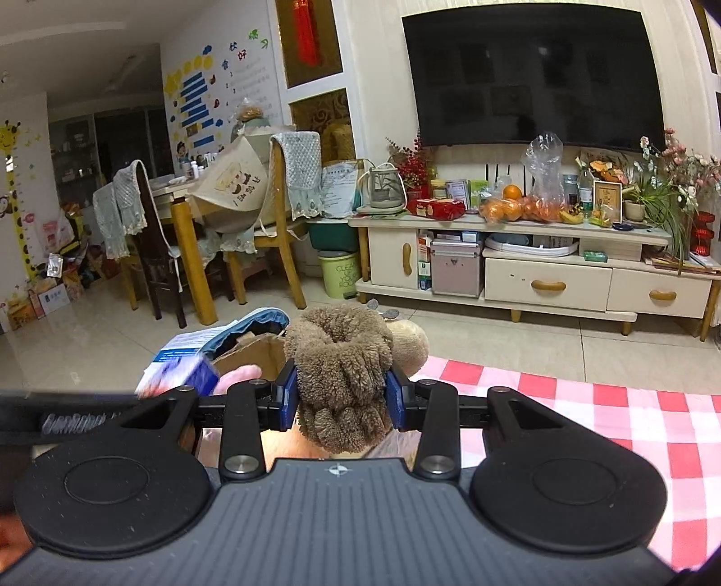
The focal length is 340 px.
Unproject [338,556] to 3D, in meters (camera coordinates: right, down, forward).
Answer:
(-0.004, 0.038, 0.042)

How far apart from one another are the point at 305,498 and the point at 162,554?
0.093 feet

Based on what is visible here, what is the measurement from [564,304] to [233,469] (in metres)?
1.33

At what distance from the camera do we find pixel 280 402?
101 mm

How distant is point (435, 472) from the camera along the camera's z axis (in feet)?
0.20

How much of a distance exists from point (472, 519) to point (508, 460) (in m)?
0.02

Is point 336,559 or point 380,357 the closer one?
point 336,559

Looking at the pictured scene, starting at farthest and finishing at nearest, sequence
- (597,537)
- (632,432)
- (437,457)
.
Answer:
(632,432)
(437,457)
(597,537)

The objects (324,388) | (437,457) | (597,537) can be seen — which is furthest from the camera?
(324,388)

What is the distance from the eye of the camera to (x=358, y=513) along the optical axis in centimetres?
5.0

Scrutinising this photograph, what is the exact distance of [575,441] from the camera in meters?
0.06

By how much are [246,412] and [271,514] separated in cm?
3.7

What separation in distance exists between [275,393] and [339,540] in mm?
65

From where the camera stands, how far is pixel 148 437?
63mm

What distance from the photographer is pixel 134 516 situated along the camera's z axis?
41mm

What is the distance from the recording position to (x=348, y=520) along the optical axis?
0.160 feet

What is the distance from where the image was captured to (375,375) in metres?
0.12

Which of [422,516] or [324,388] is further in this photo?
[324,388]

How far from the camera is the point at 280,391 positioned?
0.10 meters

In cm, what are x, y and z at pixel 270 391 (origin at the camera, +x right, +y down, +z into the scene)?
(-3.0, 2.7, 10.4)

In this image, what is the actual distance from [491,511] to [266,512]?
3.9 cm

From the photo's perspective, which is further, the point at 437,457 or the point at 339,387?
the point at 339,387

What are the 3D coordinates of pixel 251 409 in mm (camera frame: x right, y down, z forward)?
(-29, 27, 84)
